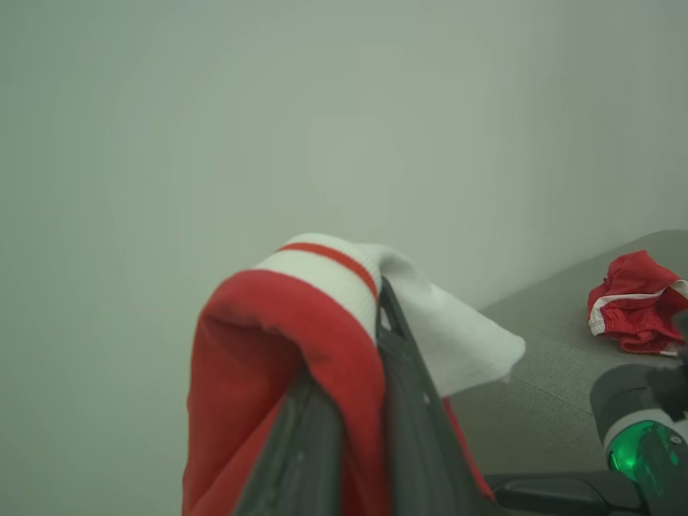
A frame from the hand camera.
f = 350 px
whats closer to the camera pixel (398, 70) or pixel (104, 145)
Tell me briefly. It's pixel (104, 145).
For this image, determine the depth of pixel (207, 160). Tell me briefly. 46.4 cm, roughly.
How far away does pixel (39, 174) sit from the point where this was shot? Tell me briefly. Around 38.3 cm.
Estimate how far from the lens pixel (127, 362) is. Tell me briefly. About 45.6 cm from the camera.
